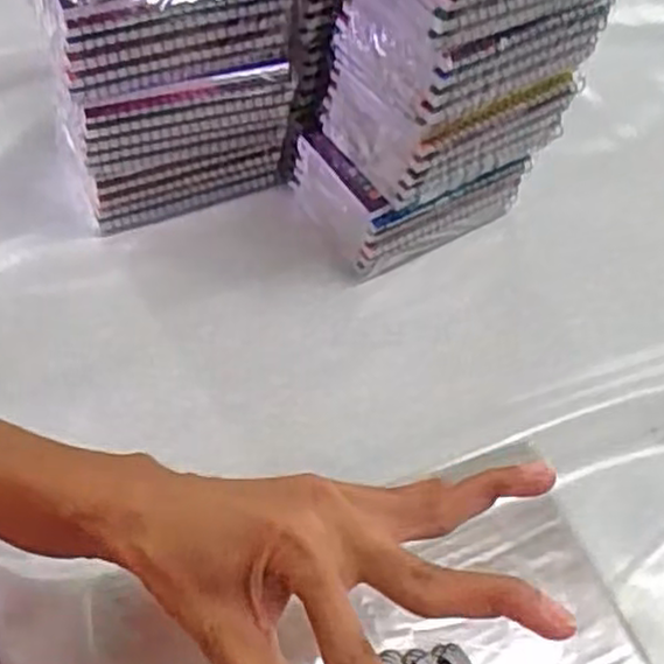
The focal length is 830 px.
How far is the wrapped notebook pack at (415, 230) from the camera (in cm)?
57.7
